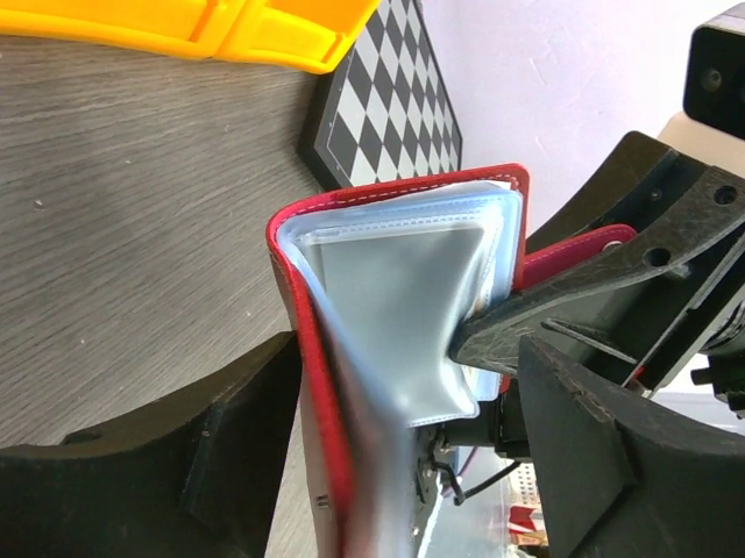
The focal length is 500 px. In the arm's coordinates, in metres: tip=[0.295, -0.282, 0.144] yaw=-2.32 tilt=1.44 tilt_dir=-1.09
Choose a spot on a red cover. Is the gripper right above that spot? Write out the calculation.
Red cover: pixel (555, 258)
Spot straight below the gripper: (373, 344)
Gap right in the image: about 0.043 m
Gap up in the image: about 0.036 m
Image right, in the arm's axes = (cos(yaw), sin(yaw)) = (cos(-2.32), sin(-2.32)) = (-0.681, -0.732)
Image up, in the arm's axes = (-sin(yaw), cos(yaw)) = (0.732, -0.681)
Move = gap right * image right + gap up * image up = 0.043 * (-0.681, -0.732) + 0.036 * (0.732, -0.681) = (-0.003, -0.056) m
Target = tip + move = (0.295, -0.282) + (-0.003, -0.056) = (0.292, -0.338) m
Distance to move = sqrt((-0.003)^2 + (-0.056)^2) = 0.056 m
Lined up (within 0.02 m)? 0.056 >= 0.02, so no
